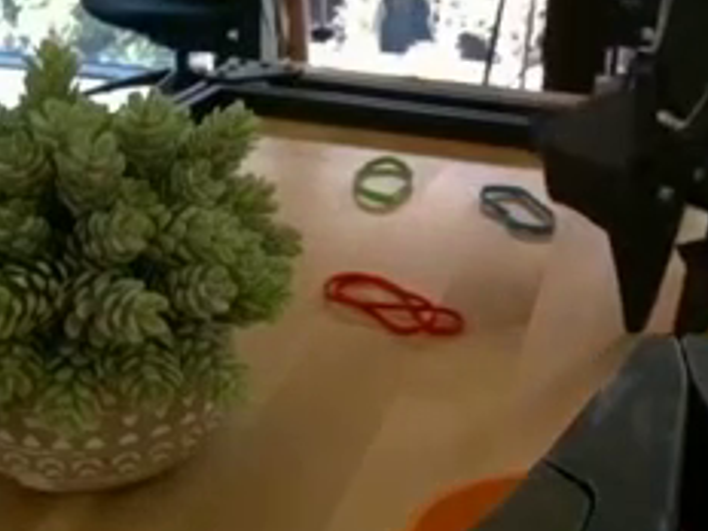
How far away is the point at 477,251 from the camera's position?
57.9cm

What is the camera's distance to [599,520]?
2.53 inches

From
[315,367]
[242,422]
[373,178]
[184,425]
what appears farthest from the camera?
[373,178]

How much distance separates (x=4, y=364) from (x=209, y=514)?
94mm

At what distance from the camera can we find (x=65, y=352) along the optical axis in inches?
12.63

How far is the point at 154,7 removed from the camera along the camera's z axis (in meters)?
3.088

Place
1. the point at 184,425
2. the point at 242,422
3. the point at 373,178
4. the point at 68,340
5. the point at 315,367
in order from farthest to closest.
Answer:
the point at 373,178
the point at 315,367
the point at 242,422
the point at 184,425
the point at 68,340

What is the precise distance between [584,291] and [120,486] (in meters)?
0.262

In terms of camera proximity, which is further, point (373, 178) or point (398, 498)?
point (373, 178)

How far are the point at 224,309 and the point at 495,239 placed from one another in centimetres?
28.9

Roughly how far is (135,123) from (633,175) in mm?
182

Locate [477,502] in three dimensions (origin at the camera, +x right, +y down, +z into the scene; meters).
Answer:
(0.032, 0.061, 0.256)

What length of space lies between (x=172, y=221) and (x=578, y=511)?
27.7 cm

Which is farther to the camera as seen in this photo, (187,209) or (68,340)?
(187,209)

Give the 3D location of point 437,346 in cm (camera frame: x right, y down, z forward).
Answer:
(4.1, 3.8, 47.8)

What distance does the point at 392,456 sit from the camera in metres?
0.400

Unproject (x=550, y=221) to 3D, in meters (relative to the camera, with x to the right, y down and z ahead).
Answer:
(0.125, -0.028, 0.619)

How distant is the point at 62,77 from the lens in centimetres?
35.5

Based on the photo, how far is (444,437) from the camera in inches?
16.13

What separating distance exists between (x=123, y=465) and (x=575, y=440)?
30.7cm

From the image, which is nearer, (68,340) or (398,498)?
(68,340)

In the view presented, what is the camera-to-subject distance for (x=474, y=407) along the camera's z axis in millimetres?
430

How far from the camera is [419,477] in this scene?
1.270ft
